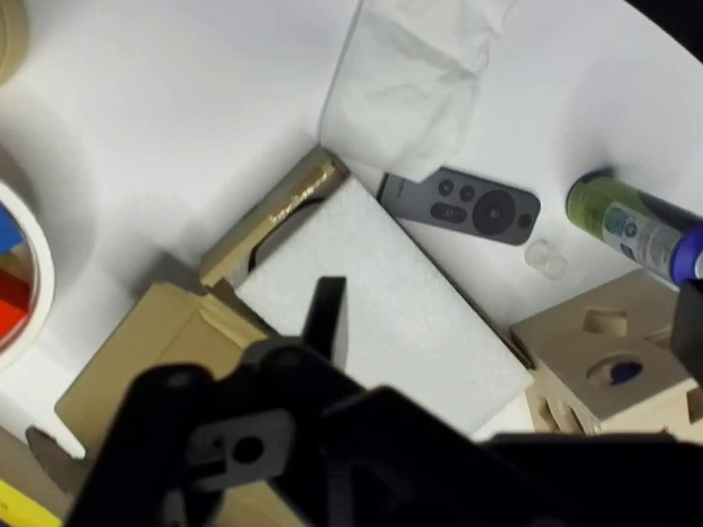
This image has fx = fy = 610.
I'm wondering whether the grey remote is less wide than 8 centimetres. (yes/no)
yes
